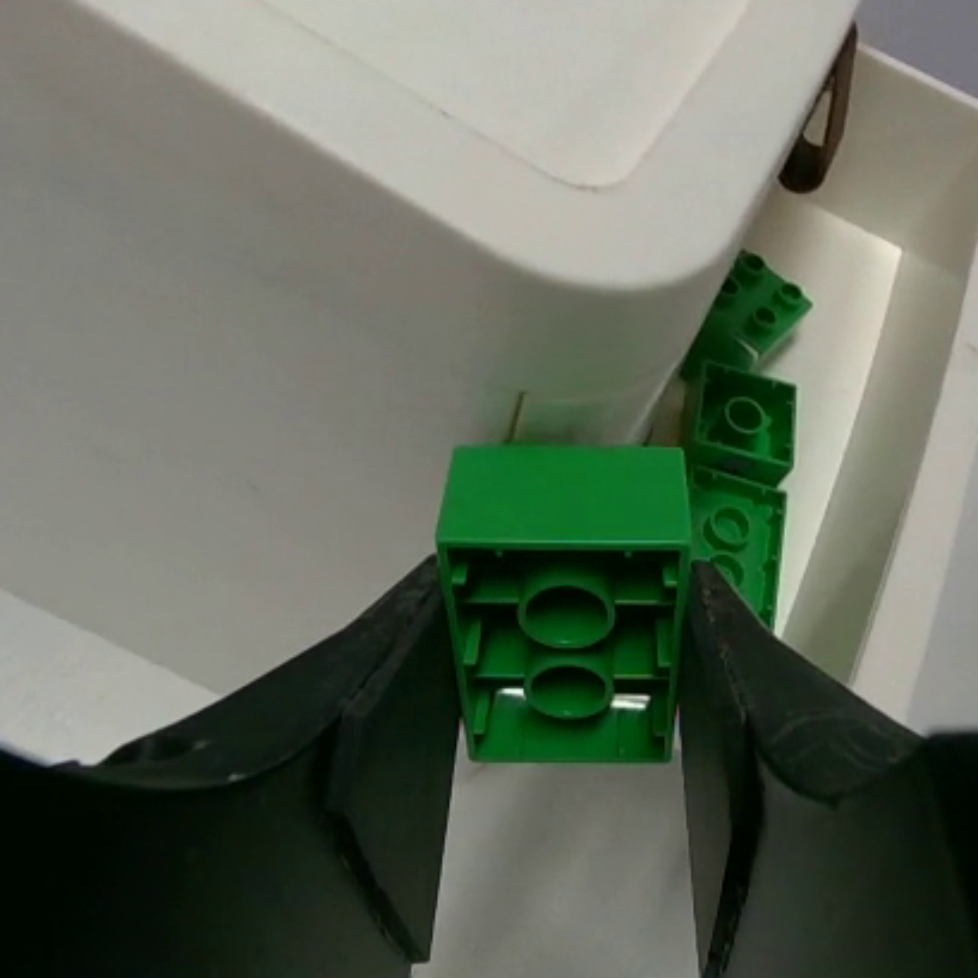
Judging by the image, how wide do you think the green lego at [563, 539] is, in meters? 0.031 m.
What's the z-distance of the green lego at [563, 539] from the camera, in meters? 0.115 m.
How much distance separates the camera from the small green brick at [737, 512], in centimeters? 28.5 cm.
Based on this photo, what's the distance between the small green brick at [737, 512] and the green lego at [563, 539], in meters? 0.176 m.
